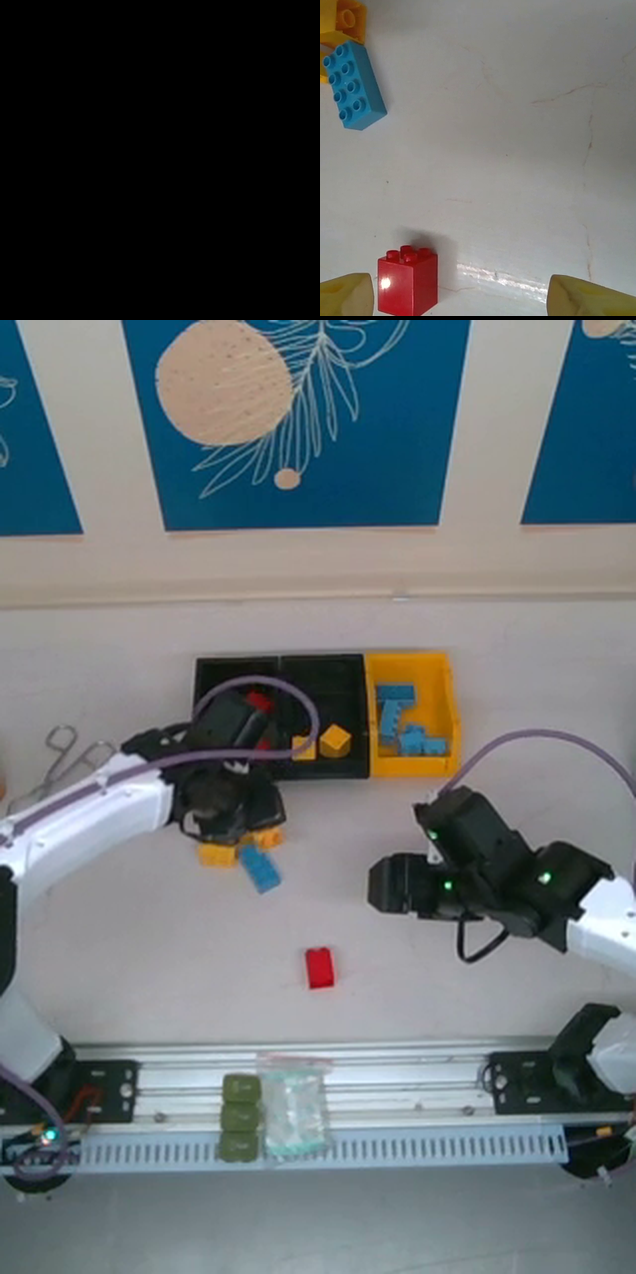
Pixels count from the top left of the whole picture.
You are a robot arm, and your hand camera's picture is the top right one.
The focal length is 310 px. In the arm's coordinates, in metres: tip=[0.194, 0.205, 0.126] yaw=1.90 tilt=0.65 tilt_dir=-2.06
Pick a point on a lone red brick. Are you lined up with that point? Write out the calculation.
Lone red brick: at (408, 283)
Going straight down, the gripper lands at: (543, 230)
Gap right in the picture ≈ -0.082 m
Gap up in the picture ≈ -0.040 m
Picture right, in the arm's axes = (cos(yaw), sin(yaw)) = (cos(1.90), sin(1.90)) = (-0.323, 0.946)
Picture up, in the arm's axes = (-sin(yaw), cos(yaw)) = (-0.946, -0.323)
Move = gap right × picture right + gap up × picture up = -0.082 × (-0.323, 0.946) + (-0.040) × (-0.946, -0.323) = (0.064, -0.065) m
New position = tip + move = (0.194, 0.205) + (0.064, -0.065) = (0.258, 0.140) m
Length of the move = √(0.064² + (-0.065)²) = 0.091 m
Lined up (within 0.02 m)? 0.091 ≥ 0.02, so no
